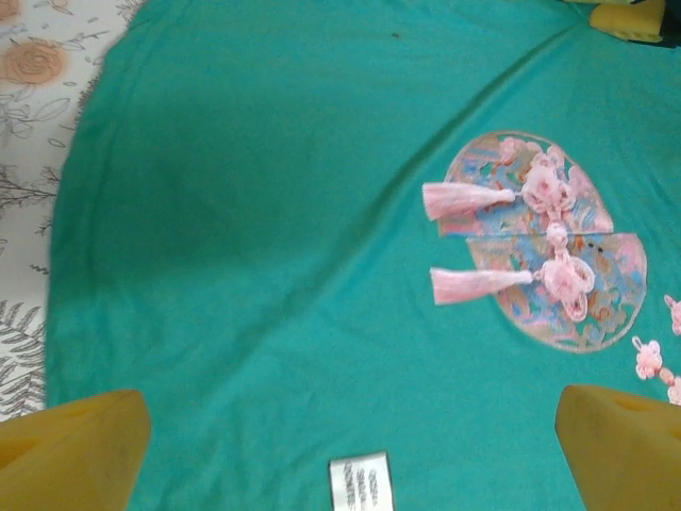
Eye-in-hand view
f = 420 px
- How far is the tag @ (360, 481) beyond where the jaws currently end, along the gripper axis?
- roughly 7.7 cm
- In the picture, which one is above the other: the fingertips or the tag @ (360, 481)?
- the fingertips
